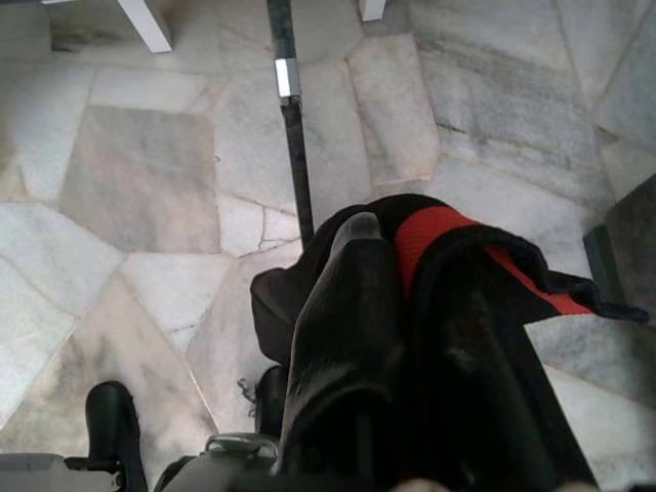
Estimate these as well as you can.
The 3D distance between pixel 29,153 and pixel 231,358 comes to 19.3 in.
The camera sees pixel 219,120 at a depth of 28.1 in.
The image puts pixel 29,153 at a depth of 27.6 in.
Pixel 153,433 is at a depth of 24.6 in.
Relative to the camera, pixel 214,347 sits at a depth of 25.5 in.
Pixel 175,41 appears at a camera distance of 29.0 in.
